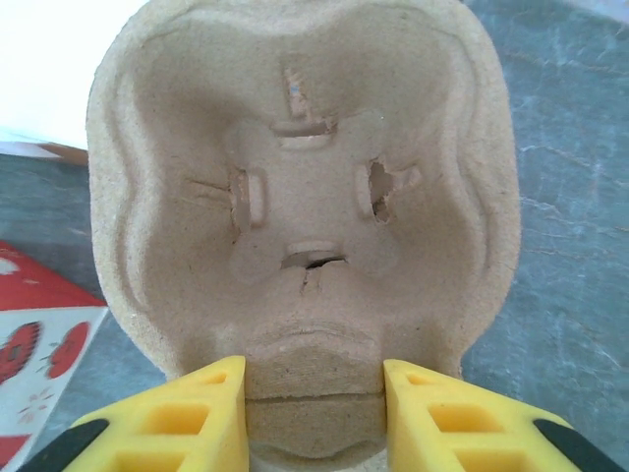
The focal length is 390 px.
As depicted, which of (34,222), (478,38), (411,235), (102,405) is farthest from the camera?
(34,222)

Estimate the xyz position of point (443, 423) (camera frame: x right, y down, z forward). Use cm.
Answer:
(2.3, 3.5, 7.1)

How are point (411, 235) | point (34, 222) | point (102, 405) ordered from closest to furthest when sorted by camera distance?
point (411, 235) → point (102, 405) → point (34, 222)

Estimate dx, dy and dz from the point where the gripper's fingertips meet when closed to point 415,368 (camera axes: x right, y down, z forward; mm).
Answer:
(21, -6, -10)

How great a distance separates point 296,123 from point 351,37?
0.033 meters

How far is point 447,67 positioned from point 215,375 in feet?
0.302

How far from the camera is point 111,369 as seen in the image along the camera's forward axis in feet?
0.877

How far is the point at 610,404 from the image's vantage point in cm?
23.9

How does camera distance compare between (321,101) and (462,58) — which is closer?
(462,58)

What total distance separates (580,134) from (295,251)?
0.245 m

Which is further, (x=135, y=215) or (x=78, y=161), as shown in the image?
(x=78, y=161)

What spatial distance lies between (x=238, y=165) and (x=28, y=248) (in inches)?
9.68

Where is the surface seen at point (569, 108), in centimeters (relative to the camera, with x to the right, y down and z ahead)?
(17.7, -8.7, 26.8)

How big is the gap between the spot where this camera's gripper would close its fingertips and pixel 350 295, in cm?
2.3

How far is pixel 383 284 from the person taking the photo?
114 mm

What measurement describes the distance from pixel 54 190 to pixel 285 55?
0.264m

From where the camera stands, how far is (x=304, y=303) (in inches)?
3.92

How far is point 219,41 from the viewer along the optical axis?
0.341 ft

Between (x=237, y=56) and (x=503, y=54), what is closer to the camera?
(x=237, y=56)

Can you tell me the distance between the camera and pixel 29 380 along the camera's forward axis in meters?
0.232

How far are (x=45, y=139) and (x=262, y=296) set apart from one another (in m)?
0.208

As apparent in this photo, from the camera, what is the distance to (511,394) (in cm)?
24.5

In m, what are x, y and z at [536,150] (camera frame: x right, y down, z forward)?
(0.151, -0.057, 0.265)

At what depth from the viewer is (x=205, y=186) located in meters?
0.116

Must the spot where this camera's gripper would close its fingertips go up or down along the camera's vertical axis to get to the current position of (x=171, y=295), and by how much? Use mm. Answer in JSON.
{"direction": "up", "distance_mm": 19}

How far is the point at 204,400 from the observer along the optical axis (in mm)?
70

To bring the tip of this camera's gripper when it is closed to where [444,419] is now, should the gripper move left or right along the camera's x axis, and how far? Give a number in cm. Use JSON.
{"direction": "right", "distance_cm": 2.3}
